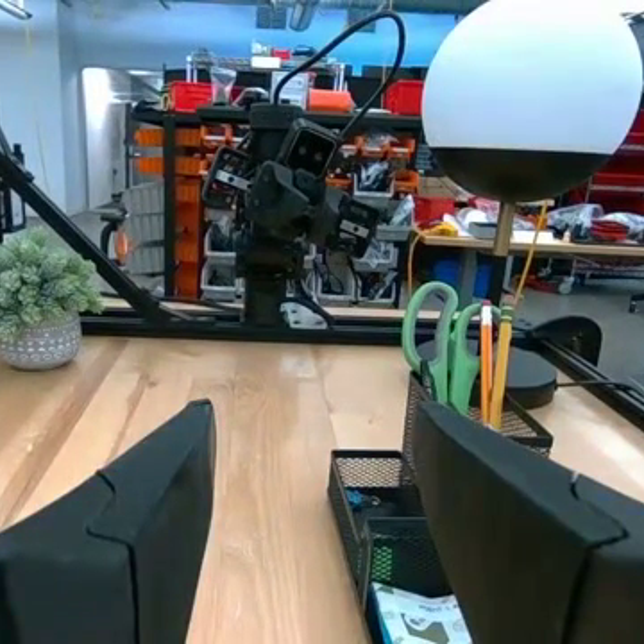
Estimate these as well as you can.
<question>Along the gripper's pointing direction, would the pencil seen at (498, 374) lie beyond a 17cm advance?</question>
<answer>Yep.</answer>
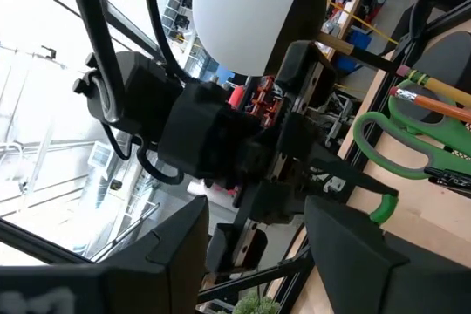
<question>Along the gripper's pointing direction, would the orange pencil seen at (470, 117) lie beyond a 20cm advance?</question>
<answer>Nope.</answer>
